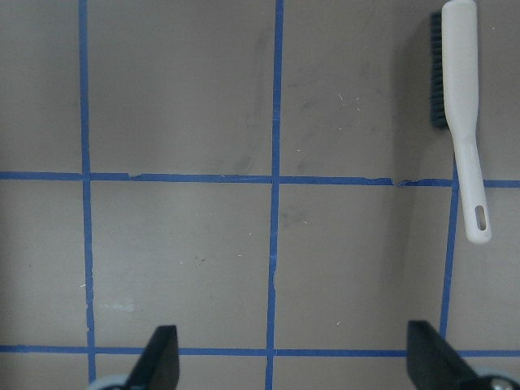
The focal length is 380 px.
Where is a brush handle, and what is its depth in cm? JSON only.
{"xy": [477, 227], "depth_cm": 40.9}
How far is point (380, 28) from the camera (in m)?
0.466
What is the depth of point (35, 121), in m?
0.475
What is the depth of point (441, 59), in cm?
46.9
